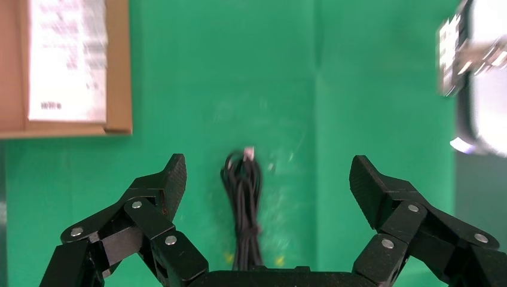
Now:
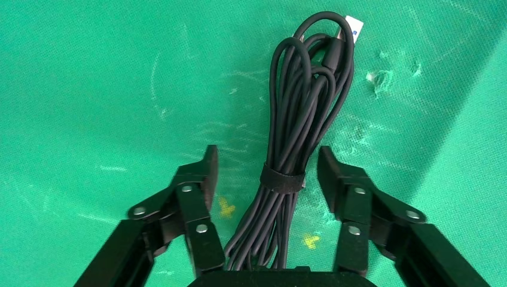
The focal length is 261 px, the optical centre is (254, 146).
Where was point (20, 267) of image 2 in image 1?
out of view
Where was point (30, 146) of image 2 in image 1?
hidden
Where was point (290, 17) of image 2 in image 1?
[221, 155]
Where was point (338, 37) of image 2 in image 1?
[244, 160]
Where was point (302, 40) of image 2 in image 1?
[230, 163]
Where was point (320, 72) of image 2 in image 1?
[239, 178]
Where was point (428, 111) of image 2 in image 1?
[305, 172]
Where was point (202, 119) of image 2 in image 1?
[199, 215]
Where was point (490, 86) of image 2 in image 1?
[327, 151]
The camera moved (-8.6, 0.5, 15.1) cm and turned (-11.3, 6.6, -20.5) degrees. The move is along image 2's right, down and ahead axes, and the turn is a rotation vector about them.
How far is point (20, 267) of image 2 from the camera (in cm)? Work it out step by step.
In image 1: out of view, so can't triangulate
Depth ≈ 21.2 cm
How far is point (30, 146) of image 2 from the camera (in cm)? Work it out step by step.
In image 1: hidden, so can't triangulate
Depth ≈ 18.5 cm
